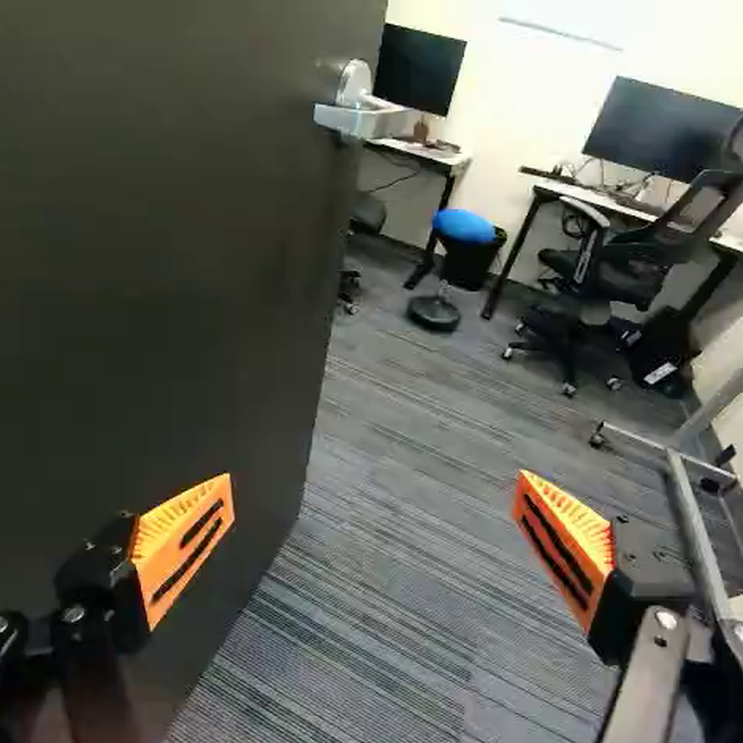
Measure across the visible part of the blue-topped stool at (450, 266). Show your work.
True size ≈ 61.2 cm
Endpoints: (421, 324), (477, 214)
Size in pixels = sqrt((477 - 421)^2 + (324 - 214)^2) = 123 px
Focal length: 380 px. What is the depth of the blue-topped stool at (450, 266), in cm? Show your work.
Distance from the camera = focal length * true size / size in pixels = 380 * 61.2 / 123 = 189.1 cm
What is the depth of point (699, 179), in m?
1.32
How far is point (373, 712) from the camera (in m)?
0.81
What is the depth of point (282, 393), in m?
0.58
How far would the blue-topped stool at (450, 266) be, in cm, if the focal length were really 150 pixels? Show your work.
Distance from the camera = focal length * true size / size in pixels = 150 * 61.2 / 123 = 74.6 cm
